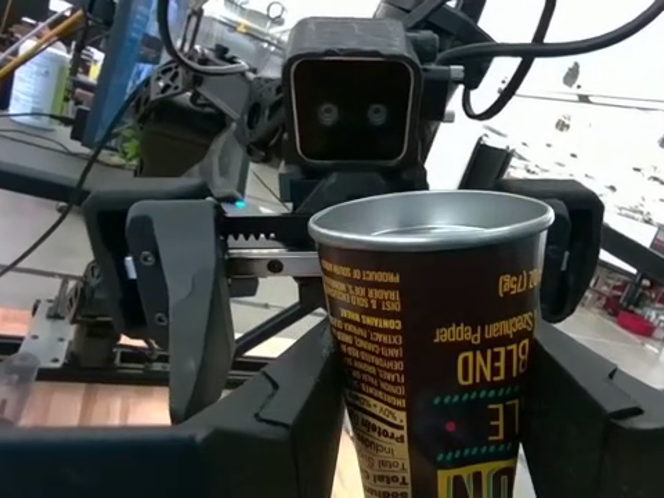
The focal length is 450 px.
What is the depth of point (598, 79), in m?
3.968
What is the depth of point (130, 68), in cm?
84.6
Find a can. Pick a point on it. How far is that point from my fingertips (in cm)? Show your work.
Where the fingertips would meet: pixel (421, 331), depth ≈ 11.0 cm
Can: pixel (429, 255), depth ≈ 7.1 cm
Forward = object depth − fingertip depth = 7.1 − 11.0 = -3.9 cm
Right of the fingertips ≈ -0.2 cm
Down from the fingertips ≈ -1.9 cm
Straight-line distance = √(forward² + right² + down²) = √((-3.9)² + (-0.2)² + (-1.9)²) = 4.3 cm
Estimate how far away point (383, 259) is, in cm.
7.3
